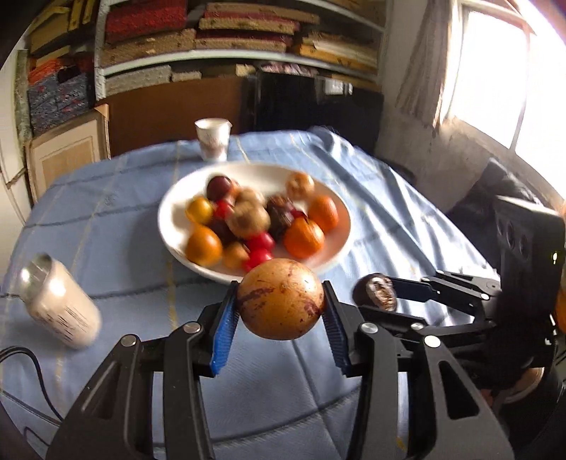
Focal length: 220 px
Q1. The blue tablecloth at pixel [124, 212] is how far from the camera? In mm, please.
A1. 288

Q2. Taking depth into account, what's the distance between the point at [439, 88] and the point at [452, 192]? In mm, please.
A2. 677

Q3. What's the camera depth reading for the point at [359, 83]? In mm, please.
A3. 1214

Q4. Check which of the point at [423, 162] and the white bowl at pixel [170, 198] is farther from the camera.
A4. point at [423, 162]

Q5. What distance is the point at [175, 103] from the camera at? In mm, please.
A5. 934

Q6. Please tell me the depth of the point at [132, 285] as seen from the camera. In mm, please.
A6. 202

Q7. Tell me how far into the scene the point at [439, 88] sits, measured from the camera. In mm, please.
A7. 824

